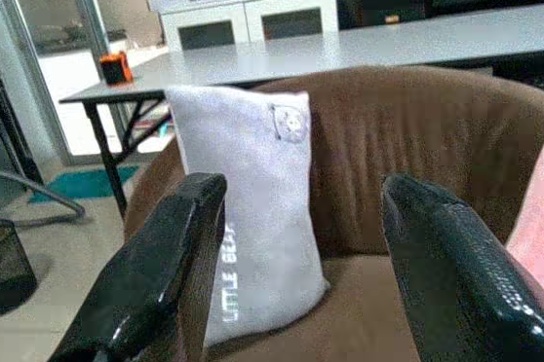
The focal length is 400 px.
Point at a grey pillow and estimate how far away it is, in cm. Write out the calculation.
Location: (250, 199)
Opposite edges: (236, 89), (275, 328)
Size in the image = √((275 - 236)² + (328 - 89)²) = 242 px
True size ≈ 39.0 cm
Depth = focal length · true size / size in the image = 400 · 39.0 / 242 = 64.5 cm
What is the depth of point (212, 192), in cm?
8.5
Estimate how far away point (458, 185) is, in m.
0.726
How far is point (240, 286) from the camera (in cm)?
60.6
